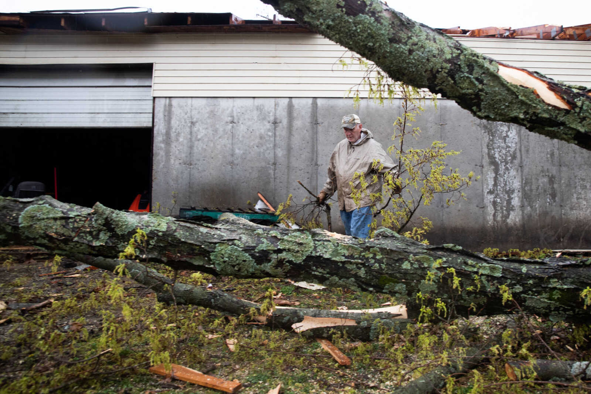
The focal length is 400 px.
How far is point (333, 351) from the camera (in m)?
2.826
